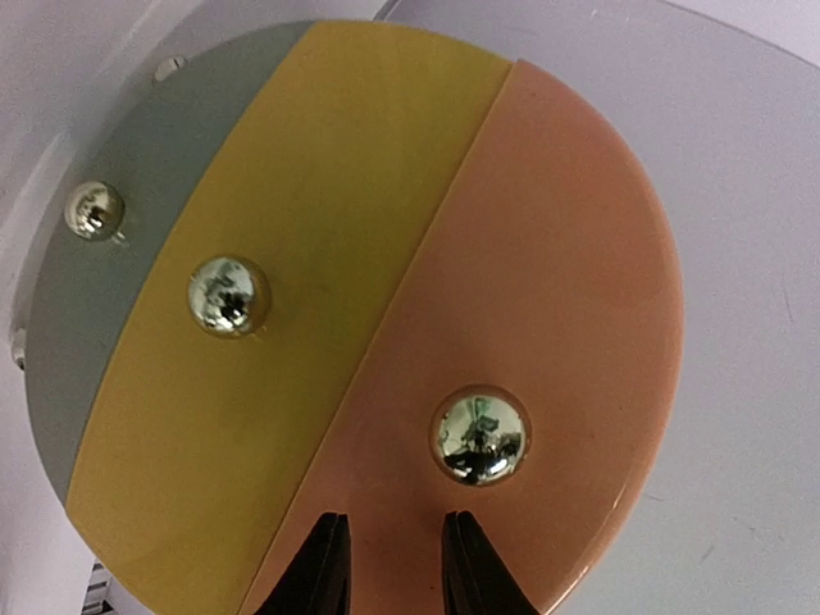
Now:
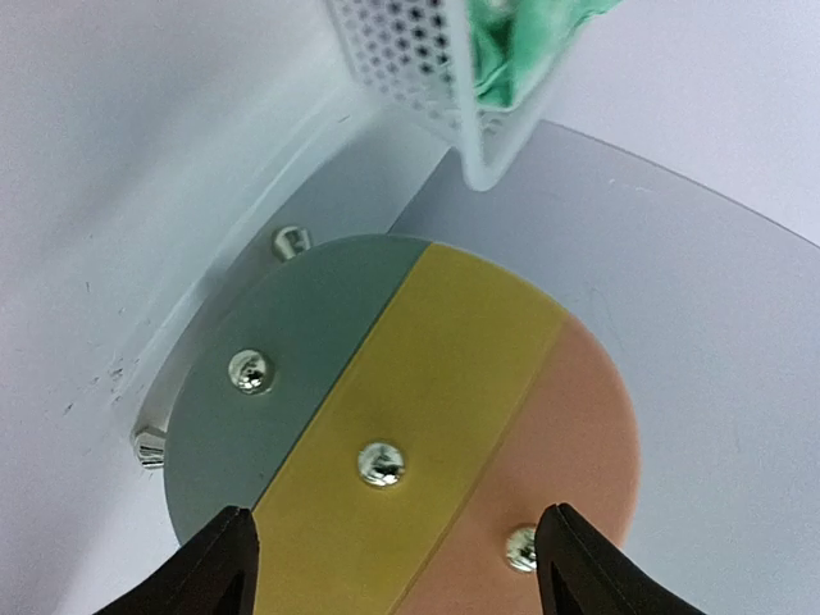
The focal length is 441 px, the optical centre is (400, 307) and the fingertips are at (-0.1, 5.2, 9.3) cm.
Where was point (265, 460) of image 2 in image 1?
[107, 324]
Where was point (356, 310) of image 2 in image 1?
[222, 108]
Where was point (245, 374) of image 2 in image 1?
[83, 213]
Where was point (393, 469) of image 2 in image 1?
[239, 301]
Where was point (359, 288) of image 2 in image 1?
[229, 84]
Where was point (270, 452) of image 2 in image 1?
[113, 312]
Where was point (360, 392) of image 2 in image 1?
[217, 204]
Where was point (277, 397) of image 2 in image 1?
[124, 236]
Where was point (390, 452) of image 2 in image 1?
[234, 273]
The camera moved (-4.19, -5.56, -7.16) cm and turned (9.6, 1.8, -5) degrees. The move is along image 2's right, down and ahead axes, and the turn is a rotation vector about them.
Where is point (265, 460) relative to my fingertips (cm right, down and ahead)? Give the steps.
In image 1: (107, 324)
Lens distortion: too large to triangulate
Depth ≈ 19.6 cm
Right of the camera ≈ -6.5 cm
Down from the camera ≈ 7.3 cm
Offset = (right, down, depth) - fingertips = (-6.5, 7.3, 19.6) - (-0.1, 5.2, 9.3) = (-6.4, 2.1, 10.3) cm
If I closed now, would that point be between the fingertips? no
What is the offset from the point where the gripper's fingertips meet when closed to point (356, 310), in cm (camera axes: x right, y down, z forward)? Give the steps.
In image 1: (222, 108)
Lens distortion: too large to triangulate
Depth ≈ 22.1 cm
Right of the camera = (x - centre x) * depth / focal length = (356 - 400) * 22.1 / 441 = -2.2 cm
Down from the camera = (y - centre y) * depth / focal length = (310 - 307) * 22.1 / 441 = 0.2 cm
Offset = (right, down, depth) - fingertips = (-2.2, 0.2, 22.1) - (-0.1, 5.2, 9.3) = (-2.1, -5.0, 12.8) cm
If I closed now, would that point be between the fingertips? no
